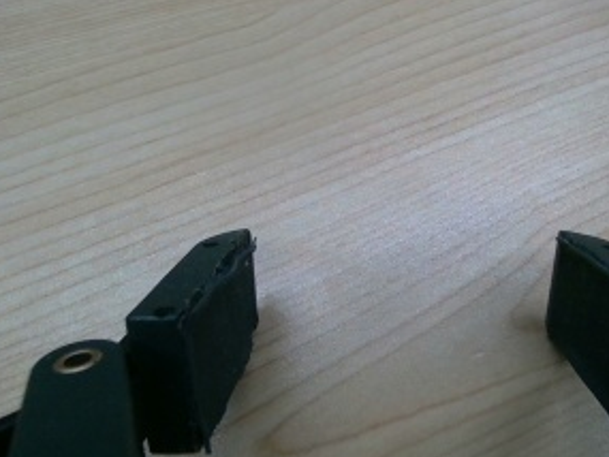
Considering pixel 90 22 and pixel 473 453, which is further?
pixel 90 22

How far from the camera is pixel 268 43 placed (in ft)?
0.52

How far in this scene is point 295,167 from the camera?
13.0 cm

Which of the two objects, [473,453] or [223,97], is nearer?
[473,453]

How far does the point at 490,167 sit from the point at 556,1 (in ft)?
0.27

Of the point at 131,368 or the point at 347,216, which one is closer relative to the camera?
the point at 131,368

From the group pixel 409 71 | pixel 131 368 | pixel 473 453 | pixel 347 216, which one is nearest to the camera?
pixel 131 368

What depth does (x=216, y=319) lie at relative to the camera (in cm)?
7.5

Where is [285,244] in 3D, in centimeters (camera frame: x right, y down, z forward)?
(-0.4, 0.4, 11.8)

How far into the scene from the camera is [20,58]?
162 millimetres

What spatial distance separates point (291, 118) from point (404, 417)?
89mm

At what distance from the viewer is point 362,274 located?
112mm

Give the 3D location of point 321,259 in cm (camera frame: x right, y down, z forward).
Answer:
(0.5, 0.8, 11.5)

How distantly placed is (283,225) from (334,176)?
0.02 metres

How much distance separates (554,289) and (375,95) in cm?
8.2

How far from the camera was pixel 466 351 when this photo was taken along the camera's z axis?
100 millimetres

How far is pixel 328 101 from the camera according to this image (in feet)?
0.47

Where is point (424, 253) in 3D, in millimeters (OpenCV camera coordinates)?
(30, 6, 113)

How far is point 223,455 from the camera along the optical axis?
95 millimetres

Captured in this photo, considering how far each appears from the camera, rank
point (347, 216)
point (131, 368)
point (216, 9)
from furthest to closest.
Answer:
point (216, 9), point (347, 216), point (131, 368)

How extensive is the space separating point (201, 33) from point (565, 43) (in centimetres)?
12.3

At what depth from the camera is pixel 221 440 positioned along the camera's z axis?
96 mm

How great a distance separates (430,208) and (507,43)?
2.87 inches
